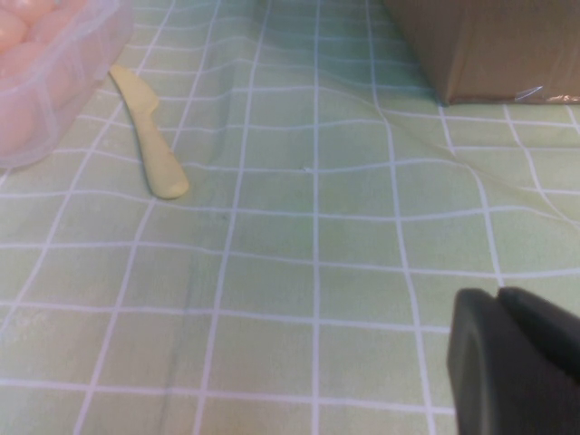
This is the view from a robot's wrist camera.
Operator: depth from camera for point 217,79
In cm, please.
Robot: 42.9 cm
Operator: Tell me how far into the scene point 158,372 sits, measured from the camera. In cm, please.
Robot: 24.0 cm
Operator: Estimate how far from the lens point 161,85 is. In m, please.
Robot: 0.425 m
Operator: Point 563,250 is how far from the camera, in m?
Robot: 0.290 m
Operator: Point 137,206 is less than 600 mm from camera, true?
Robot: Yep
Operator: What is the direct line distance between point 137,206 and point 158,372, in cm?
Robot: 11.7 cm
